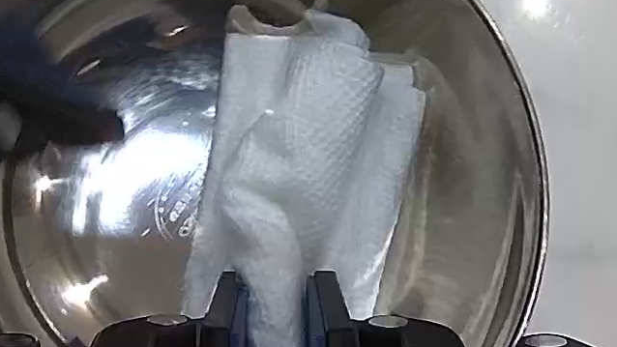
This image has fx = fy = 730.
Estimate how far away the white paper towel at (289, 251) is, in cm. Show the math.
Actual size ≈ 4.0 cm
Endpoints: (192, 244), (384, 259)
Size in the image = √((384 - 192)² + (259 - 244)²) = 193 px
Distance = focal length · actual size / size in the image = 730 · 4.0 / 193 = 15.1 cm
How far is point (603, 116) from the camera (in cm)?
21.8
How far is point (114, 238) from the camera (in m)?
0.186
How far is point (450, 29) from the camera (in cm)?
14.5
